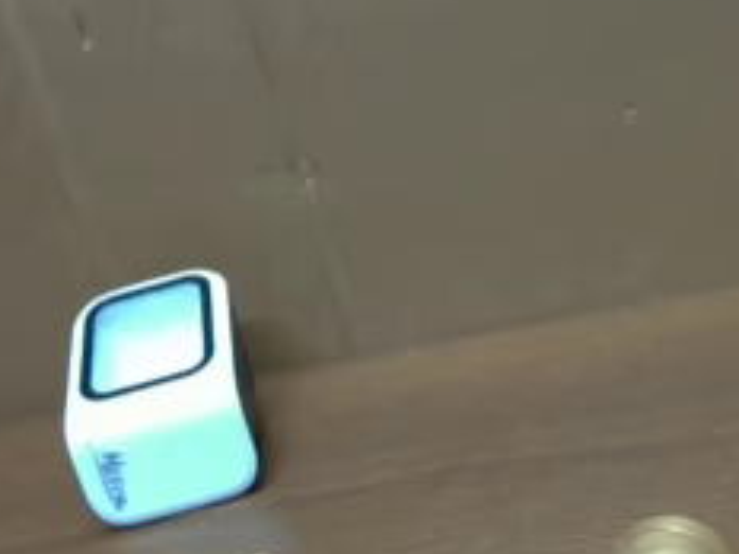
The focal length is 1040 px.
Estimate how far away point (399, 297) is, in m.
0.650
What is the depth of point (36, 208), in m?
0.651
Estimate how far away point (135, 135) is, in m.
0.623
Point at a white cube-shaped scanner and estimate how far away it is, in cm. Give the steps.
Position in the image: (157, 412)
Endpoints: (64, 422), (246, 376)
Size in pixels = sqrt((246 - 64)^2 + (422 - 376)^2) = 188 px
Physical size: about 9.4 cm
Depth = focal length * physical size / size in pixels = 1040 * 9.4 / 188 = 52.0 cm
